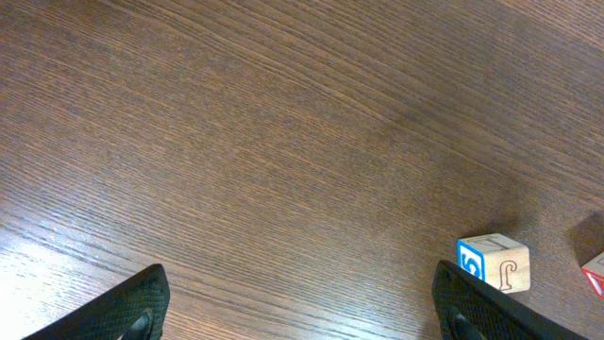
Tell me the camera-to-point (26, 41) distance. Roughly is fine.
Its depth is about 19 cm.
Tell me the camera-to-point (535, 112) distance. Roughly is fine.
Its depth is about 22 cm.
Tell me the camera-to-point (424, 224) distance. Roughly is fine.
Its depth is about 22 cm.
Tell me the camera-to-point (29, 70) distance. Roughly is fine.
Its depth is about 19 cm.
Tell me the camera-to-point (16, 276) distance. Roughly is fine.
Its depth is about 20 cm.
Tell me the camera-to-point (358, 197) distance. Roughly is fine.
Its depth is about 21 cm.
